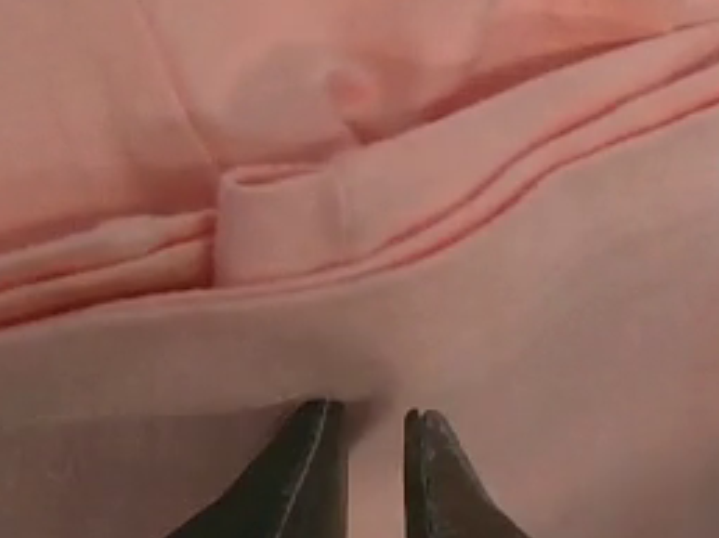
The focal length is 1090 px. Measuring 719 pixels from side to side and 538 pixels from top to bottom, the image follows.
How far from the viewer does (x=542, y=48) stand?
0.189m

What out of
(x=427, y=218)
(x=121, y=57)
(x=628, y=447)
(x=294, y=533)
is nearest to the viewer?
(x=294, y=533)

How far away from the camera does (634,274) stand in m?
0.203

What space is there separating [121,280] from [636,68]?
0.343 feet

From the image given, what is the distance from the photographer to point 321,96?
0.526ft

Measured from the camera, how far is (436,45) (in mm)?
169

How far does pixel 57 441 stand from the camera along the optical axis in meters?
0.145

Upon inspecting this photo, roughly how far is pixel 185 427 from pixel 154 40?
54 mm

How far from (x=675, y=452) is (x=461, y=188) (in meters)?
0.087

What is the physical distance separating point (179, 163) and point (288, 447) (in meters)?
0.047

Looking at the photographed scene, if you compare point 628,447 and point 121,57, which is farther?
point 628,447

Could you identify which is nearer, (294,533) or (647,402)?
(294,533)

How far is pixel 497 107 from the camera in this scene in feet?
0.579

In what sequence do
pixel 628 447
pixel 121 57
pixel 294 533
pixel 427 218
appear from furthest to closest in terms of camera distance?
pixel 628 447 > pixel 427 218 > pixel 121 57 > pixel 294 533

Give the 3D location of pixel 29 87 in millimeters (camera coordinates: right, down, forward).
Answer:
(-41, -23, 137)

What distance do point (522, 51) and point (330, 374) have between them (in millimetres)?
66

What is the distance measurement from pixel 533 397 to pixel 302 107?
72 mm

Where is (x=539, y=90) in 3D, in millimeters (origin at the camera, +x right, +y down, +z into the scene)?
(31, -30, 182)

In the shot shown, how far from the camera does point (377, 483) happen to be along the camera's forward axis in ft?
0.585

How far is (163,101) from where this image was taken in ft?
0.484

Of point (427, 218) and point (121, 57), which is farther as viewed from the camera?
point (427, 218)

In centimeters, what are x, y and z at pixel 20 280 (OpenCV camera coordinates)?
(-4.3, 0.1, 14.0)

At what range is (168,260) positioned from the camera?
14.9cm
